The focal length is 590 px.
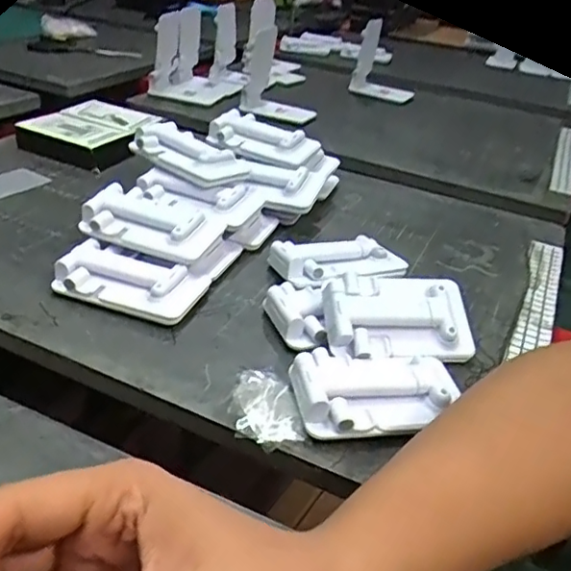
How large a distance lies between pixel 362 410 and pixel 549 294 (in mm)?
266

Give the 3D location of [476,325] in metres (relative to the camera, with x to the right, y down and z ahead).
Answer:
(0.152, 0.032, 0.472)

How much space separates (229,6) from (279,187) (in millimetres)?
605

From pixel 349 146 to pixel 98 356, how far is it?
0.66 meters

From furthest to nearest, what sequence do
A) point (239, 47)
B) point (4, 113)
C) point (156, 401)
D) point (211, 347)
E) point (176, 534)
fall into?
1. point (239, 47)
2. point (4, 113)
3. point (211, 347)
4. point (156, 401)
5. point (176, 534)

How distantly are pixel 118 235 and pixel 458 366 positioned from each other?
283mm

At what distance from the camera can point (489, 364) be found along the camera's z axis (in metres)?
0.43

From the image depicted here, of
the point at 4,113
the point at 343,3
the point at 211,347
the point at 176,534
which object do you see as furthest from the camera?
the point at 343,3

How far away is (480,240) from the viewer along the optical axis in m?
0.61

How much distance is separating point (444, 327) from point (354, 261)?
0.11m

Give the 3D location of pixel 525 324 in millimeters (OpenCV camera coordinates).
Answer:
(197, 32, 486)

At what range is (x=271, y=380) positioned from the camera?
0.39m

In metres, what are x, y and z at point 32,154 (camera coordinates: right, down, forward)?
(-0.293, -0.152, 0.685)

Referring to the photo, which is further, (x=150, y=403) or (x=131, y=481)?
(x=150, y=403)

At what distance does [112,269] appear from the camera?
45.9cm

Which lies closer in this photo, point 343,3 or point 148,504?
point 148,504

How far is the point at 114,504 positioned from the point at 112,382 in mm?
203

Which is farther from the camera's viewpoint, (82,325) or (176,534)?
(82,325)

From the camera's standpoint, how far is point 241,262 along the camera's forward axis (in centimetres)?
52.8

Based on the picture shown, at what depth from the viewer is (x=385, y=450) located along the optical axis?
35.0 cm

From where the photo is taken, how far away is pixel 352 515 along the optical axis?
0.23 metres

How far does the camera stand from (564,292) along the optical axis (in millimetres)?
2497

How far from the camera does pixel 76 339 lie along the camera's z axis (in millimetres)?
412
